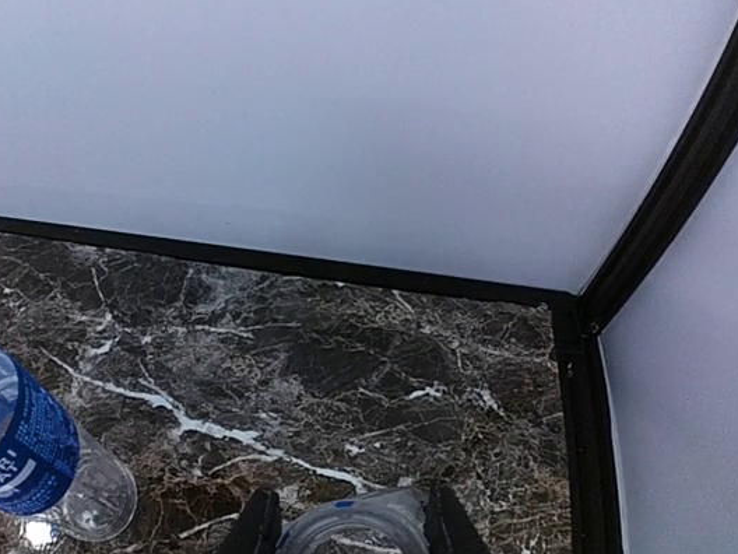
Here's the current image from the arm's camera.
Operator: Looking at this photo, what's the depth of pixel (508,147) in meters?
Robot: Estimated at 0.329 m.
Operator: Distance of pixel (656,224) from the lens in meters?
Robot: Somewhere near 0.343 m.
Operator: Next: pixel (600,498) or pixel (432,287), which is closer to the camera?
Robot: Pixel (600,498) is nearer the lens.
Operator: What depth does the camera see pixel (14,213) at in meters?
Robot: 0.415 m.
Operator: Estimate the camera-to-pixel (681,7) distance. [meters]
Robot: 0.226 m or so.
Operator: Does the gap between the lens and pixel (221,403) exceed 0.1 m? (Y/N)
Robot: Y.
